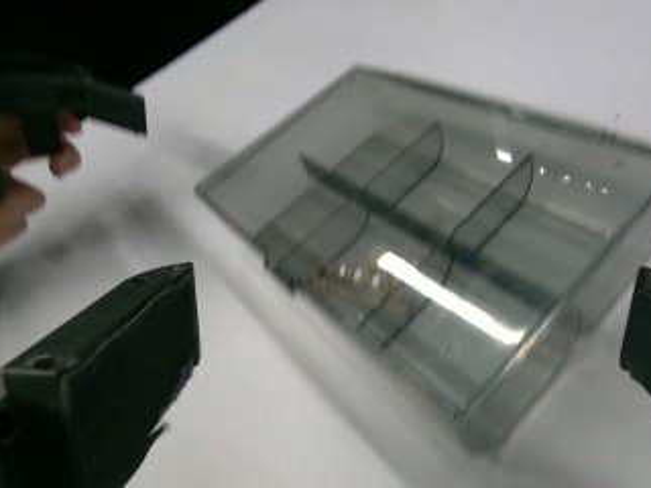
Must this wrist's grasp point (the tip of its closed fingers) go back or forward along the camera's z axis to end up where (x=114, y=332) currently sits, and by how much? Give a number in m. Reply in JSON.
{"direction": "back", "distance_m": 0.044}

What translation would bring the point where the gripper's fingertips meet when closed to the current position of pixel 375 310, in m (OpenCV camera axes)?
(0.005, 0.025, 0.097)

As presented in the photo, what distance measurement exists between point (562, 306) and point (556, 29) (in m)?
0.257

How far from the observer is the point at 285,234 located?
267 mm

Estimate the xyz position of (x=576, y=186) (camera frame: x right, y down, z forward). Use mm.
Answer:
(115, -26, 192)

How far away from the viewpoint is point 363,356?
197mm

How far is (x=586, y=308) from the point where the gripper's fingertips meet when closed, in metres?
0.082

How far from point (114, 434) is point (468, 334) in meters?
0.149

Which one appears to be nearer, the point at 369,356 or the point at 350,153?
the point at 369,356

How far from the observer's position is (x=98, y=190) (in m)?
0.397

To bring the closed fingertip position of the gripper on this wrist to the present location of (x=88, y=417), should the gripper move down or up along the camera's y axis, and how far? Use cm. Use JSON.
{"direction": "down", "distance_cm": 1.7}

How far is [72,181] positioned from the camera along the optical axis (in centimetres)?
42.7

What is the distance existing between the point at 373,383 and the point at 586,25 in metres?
0.282

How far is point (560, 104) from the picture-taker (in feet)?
0.819

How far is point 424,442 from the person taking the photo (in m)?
0.165

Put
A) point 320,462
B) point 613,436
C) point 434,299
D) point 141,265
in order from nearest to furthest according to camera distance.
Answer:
point 613,436, point 320,462, point 434,299, point 141,265

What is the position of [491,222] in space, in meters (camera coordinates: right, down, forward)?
(0.082, -0.011, 0.211)

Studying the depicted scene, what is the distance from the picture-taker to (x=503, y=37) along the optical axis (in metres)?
0.316

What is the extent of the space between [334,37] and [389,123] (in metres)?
0.186

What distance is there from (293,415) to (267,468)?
23 millimetres

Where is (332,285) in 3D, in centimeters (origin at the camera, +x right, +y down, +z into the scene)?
(0.4, 2.1, 22.9)

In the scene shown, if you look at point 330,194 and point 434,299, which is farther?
point 330,194

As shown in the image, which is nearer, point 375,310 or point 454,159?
point 375,310

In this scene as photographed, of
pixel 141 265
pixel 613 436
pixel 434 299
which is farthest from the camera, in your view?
pixel 141 265

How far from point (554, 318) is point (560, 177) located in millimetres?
95

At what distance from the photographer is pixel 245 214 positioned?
0.870 ft

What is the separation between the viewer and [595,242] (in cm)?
18.6
